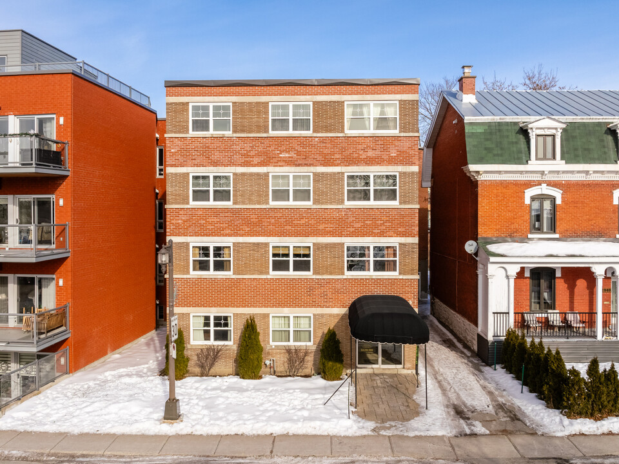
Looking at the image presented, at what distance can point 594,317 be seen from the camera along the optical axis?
1918 centimetres

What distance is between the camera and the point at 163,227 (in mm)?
24382

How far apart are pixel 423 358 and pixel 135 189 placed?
52.1ft

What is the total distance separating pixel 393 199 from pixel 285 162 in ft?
14.9

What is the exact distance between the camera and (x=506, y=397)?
14764mm

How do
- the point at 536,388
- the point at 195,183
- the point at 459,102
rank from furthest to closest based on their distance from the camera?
the point at 459,102 → the point at 195,183 → the point at 536,388

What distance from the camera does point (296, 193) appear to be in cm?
1726

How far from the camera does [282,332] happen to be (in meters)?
17.2

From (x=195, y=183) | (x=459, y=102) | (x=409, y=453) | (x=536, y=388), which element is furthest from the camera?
(x=459, y=102)

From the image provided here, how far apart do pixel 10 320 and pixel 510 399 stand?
18.8 m

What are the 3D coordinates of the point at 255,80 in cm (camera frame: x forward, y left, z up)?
(1707, 218, 602)

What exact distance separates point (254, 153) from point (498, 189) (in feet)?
34.8

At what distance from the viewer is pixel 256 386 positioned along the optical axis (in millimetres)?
15722

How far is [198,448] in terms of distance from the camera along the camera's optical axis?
11.5 metres

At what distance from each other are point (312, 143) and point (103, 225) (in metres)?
9.80

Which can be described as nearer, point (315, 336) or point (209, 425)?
point (209, 425)

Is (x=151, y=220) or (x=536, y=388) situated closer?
(x=536, y=388)

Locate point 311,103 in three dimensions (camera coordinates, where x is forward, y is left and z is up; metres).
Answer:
(17.20, -0.08, 5.14)

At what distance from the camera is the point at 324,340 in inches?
663

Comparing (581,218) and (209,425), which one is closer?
(209,425)

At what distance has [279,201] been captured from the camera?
1727cm

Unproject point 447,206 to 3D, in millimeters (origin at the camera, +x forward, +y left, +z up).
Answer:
(23756, -7548, 1394)

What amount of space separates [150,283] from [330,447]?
14763 mm
